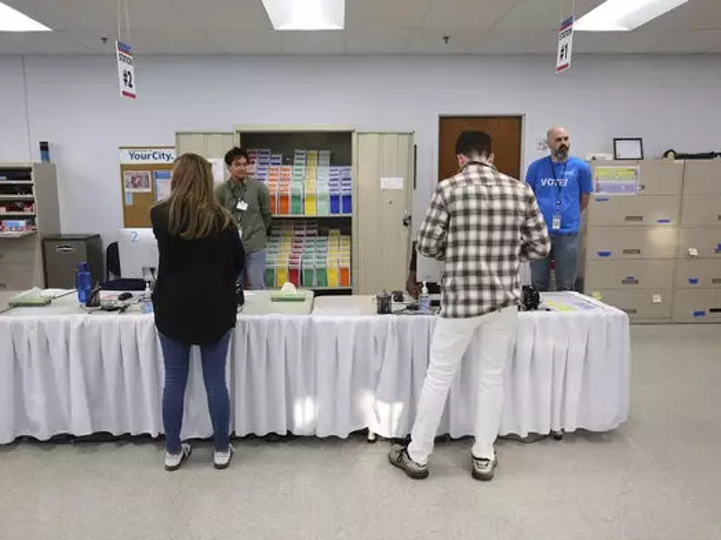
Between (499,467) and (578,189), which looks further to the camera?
(578,189)

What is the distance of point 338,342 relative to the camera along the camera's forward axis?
2.89 m

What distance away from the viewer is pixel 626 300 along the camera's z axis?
19.0 ft

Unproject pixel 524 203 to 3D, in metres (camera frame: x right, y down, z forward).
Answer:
(0.73, -0.30, 2.50)

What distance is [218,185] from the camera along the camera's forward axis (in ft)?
17.1

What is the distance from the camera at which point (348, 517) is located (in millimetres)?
2400

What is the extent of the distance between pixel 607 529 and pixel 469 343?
973 millimetres

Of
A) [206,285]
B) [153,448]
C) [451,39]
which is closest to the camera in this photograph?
[206,285]

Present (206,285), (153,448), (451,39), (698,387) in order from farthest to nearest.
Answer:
1. (451,39)
2. (698,387)
3. (153,448)
4. (206,285)

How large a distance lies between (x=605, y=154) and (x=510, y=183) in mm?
3879

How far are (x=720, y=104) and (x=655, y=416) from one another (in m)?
4.45

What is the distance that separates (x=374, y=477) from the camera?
2721 mm

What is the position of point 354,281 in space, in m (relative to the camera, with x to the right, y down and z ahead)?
(-0.06, 0.12, 5.65)

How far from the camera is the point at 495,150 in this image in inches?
246

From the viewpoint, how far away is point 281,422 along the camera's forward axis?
2970 mm

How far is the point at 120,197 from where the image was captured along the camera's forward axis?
6.17 meters

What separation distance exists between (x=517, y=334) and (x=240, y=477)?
1.57m

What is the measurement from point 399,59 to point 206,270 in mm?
4310

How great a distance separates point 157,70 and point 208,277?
4.31m

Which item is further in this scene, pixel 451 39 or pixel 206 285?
pixel 451 39

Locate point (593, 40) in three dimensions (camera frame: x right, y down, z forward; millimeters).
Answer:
(2241, -2210, 5439)

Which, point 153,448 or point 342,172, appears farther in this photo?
point 342,172

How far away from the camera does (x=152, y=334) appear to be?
9.28ft
